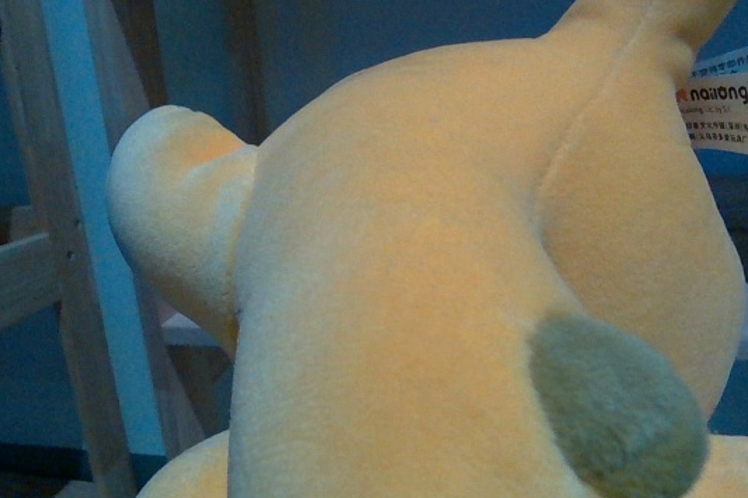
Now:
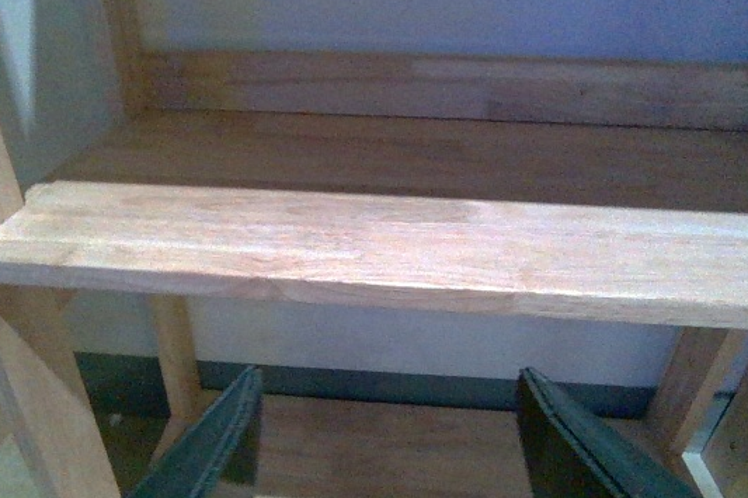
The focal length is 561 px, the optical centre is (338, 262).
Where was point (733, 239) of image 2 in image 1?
out of view
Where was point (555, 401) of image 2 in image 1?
on the gripper
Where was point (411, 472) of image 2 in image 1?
out of view
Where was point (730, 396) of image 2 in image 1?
out of view
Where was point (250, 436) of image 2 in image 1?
on the gripper
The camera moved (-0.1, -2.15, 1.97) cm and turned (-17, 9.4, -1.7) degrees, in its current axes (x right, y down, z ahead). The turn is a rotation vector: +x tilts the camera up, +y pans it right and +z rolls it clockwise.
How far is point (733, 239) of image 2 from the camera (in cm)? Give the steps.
Same point in image 1: out of view, so can't triangulate
Estimated depth ~ 33.4 cm
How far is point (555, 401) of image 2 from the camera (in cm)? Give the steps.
Same point in image 1: it moves with the camera, so can't triangulate
Estimated depth ~ 8.7 cm
